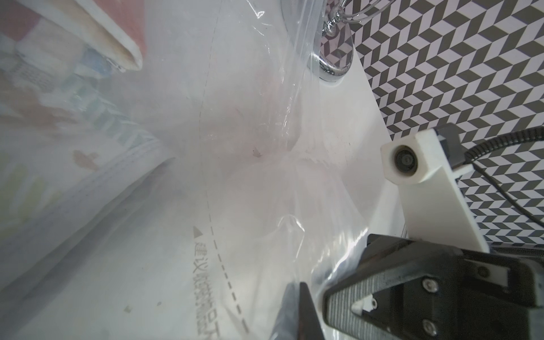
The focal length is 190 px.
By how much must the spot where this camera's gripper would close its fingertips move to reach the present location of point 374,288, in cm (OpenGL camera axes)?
(4.9, -0.5, -0.6)

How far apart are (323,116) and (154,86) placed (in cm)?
23.8

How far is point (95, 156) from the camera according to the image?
0.375ft

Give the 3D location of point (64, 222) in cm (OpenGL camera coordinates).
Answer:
(-11.8, -2.3, -10.3)

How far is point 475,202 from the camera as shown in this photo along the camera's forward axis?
51.6 centimetres

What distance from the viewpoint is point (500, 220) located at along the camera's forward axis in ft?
1.660

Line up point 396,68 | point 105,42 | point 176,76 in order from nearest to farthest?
point 105,42, point 176,76, point 396,68

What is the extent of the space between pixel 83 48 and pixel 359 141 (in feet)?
1.263

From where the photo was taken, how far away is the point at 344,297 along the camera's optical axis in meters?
0.101

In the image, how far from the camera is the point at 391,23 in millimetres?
386

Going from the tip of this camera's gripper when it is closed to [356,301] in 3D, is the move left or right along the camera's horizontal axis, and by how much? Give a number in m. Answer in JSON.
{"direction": "right", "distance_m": 0.040}

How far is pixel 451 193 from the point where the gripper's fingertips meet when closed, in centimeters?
11.3

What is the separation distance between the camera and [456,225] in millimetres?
117

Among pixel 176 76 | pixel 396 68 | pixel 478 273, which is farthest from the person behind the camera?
pixel 396 68

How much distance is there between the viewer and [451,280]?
94mm

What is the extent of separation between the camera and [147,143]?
137 mm

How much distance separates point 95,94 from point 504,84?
23.23 inches

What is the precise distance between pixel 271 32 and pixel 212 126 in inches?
6.26

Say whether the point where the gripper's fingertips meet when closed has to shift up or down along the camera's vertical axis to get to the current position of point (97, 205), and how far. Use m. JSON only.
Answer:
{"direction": "up", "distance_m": 0.034}

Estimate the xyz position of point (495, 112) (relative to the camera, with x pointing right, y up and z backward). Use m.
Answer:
(0.426, 0.121, -0.377)

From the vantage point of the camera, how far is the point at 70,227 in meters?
0.105

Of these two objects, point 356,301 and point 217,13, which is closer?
point 356,301

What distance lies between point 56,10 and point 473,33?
538mm

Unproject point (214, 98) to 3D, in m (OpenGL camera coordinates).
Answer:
(-0.069, 0.076, -0.198)

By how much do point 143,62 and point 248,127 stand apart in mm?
104

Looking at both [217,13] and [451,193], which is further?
[217,13]
